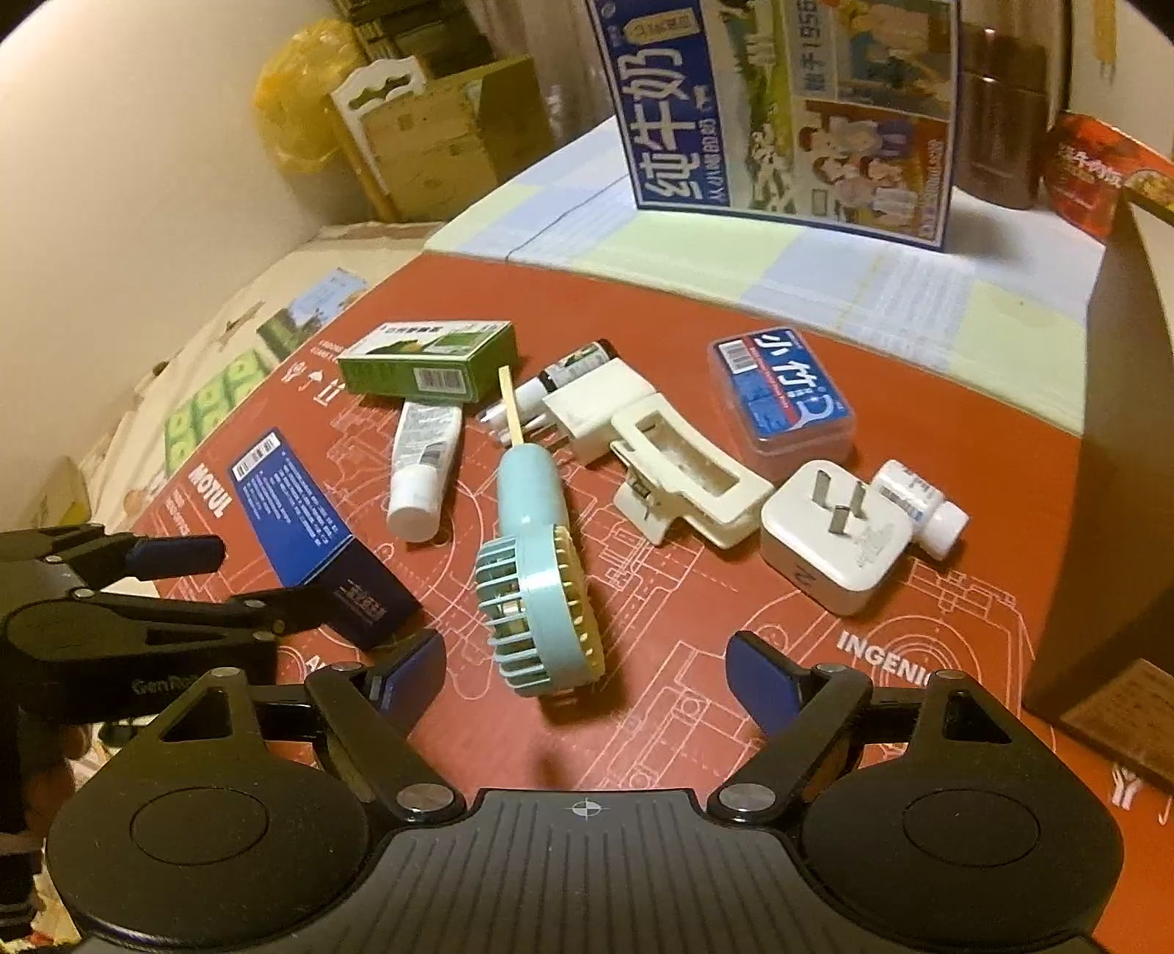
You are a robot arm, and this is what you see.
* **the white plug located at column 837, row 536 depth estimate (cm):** 20.4
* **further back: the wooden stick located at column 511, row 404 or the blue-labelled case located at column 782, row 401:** wooden stick
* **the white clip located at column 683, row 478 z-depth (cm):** 23.7
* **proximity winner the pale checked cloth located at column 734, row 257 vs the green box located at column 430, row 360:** green box
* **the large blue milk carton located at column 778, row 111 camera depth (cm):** 31.2
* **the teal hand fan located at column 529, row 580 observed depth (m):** 0.181
